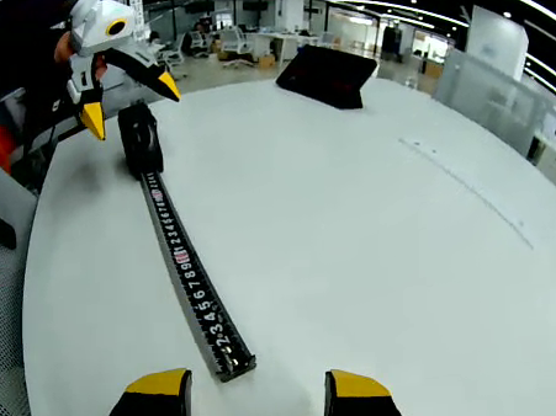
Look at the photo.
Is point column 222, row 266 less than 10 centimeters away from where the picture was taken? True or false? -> false
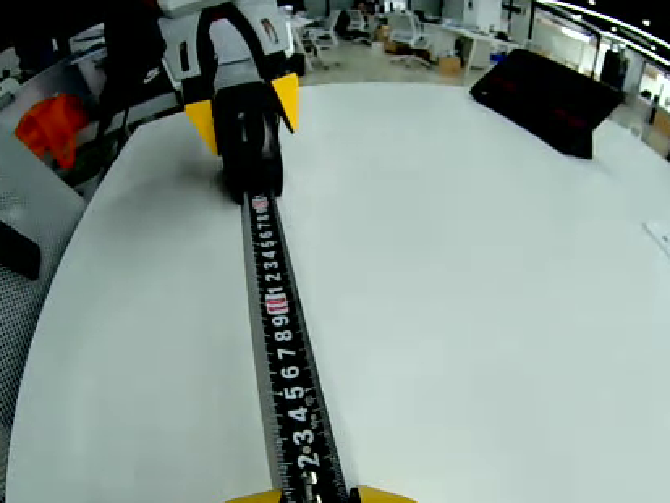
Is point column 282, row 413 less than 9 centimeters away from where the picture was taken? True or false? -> false
